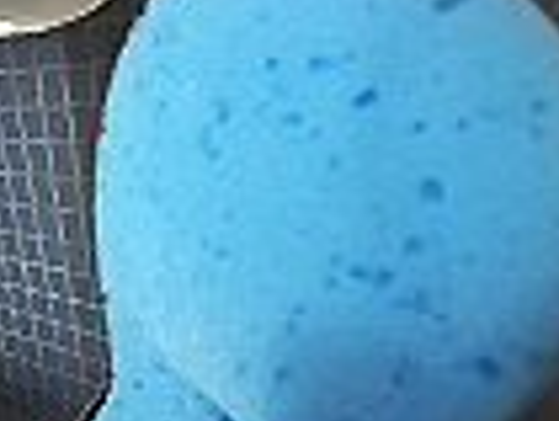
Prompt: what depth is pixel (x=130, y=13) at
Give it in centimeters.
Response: around 54.5 cm

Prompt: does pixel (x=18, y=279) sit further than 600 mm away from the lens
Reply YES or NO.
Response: YES

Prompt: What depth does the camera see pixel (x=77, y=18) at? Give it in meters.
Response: around 0.574 m

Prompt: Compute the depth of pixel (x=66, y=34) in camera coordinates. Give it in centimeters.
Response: around 58.7 cm

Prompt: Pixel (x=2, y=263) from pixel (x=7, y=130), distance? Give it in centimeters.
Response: around 24.7 cm

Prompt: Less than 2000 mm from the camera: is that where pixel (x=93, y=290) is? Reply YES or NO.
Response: YES

